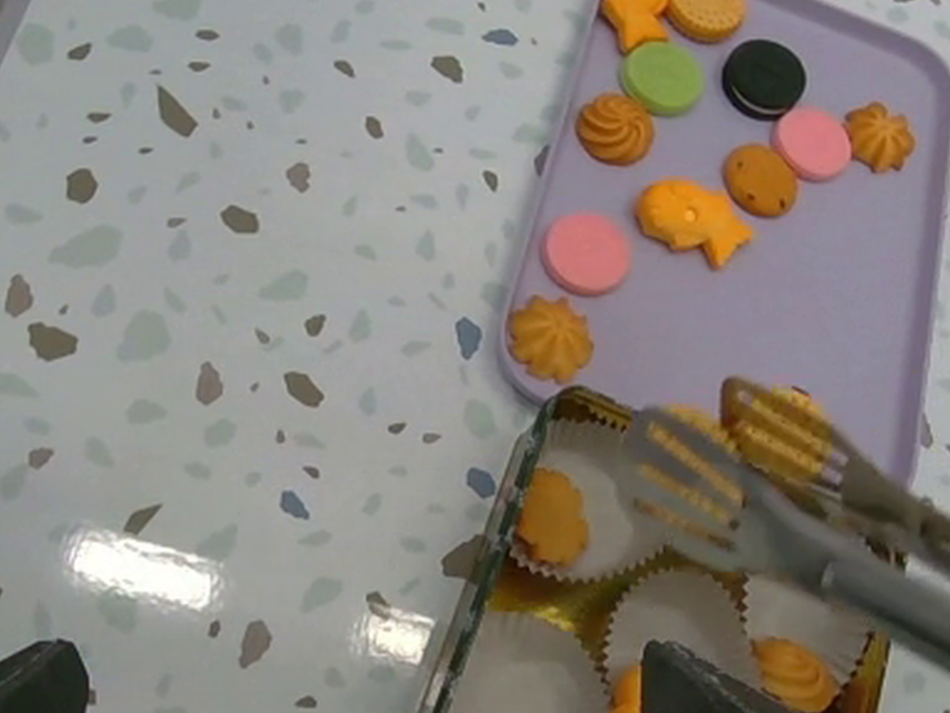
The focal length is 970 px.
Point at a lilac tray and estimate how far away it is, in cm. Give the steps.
Position in the image: (822, 305)
Endpoints: (552, 150), (938, 255)
Span in the image = √((938 - 552)² + (255 - 150)²) = 400 px
Real span ≈ 22.2 cm
Distance from the camera = focal length × real span / span in the image = 970 × 22.2 / 400 = 53.8 cm
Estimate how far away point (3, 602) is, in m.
0.39
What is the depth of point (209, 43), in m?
0.49
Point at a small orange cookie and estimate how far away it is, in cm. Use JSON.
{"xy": [706, 8], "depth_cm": 53.7}
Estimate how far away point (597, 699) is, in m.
0.40
